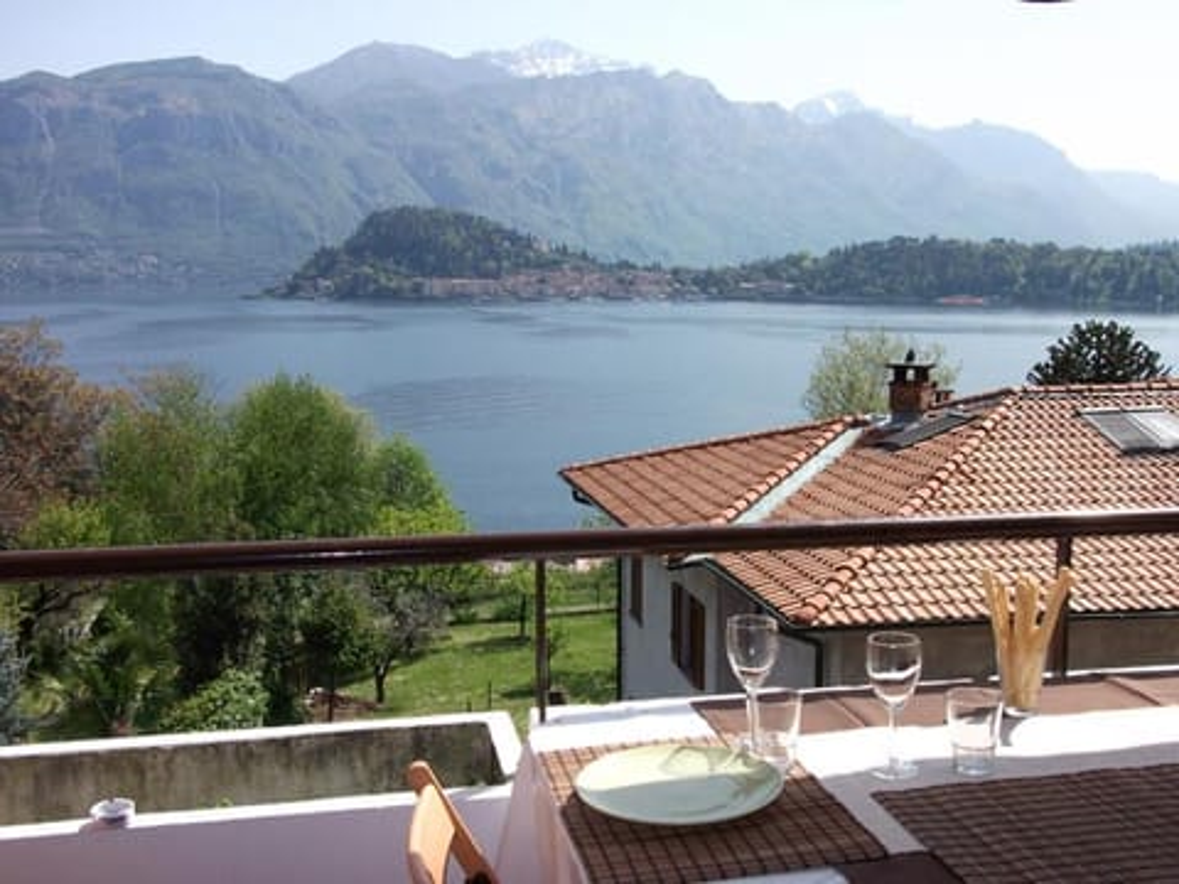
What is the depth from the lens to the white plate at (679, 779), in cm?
150.1
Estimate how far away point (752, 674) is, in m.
1.639
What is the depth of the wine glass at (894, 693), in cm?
158.5
